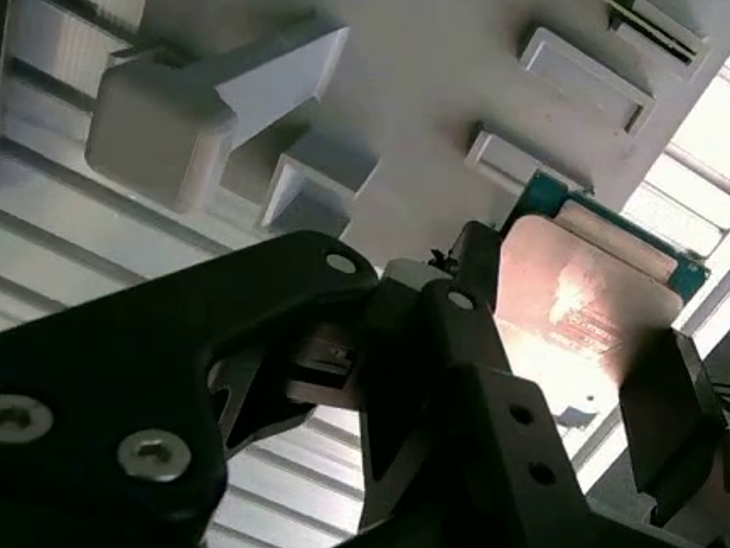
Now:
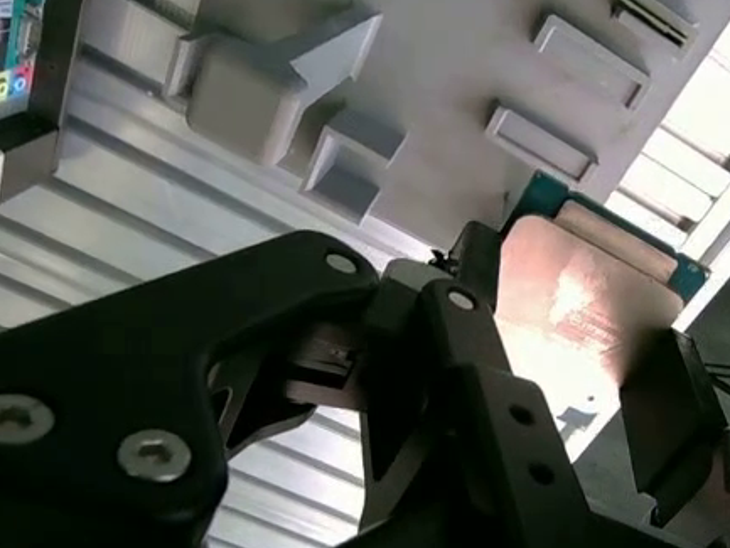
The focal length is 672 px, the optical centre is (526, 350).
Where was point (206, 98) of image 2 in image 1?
[104, 134]
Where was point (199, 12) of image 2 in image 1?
[143, 23]
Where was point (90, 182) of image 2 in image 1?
[30, 211]
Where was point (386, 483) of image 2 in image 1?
on the gripper
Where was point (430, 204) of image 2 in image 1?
[407, 237]
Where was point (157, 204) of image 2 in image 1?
[105, 236]
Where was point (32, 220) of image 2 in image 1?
out of view
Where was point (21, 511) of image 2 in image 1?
on the gripper
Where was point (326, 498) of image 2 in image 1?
[300, 547]
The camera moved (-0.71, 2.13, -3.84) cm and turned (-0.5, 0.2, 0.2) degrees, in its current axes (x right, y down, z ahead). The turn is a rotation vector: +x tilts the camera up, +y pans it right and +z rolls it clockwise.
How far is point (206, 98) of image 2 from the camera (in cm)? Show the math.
In image 1: (104, 134)
Lens distortion: small
With the camera's turn undone = (104, 134) rotated by (0.5, -0.2, -0.2) degrees = (99, 129)
Disparity in x = 99 − 206 = -107 px
Pixels from centre = 99 − 526 = -427 px
Depth = (focal length × move right − pixels from centre × move ahead) ÷ disparity = (672 × (-0.71) − (-427) × (-3.84)) ÷ (-107) = (-477.12 − 1639.68) ÷ (-107) = -2116.8 ÷ (-107) = 19.8 cm
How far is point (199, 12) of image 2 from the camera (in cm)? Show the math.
In image 1: (143, 23)
Lens distortion: small
With the camera's turn undone = (143, 23) rotated by (0.5, -0.2, -0.2) degrees = (137, 16)
Disparity in x = 137 − 199 = -62 px
Pixels from centre = 137 − 526 = -389 px
Depth = (focal length × move right − pixels from centre × move ahead) ÷ disparity = (672 × (-0.71) − (-389) × (-3.84)) ÷ (-62) = (-477.12 − 1493.76) ÷ (-62) = -1970.88 ÷ (-62) = 31.8 cm
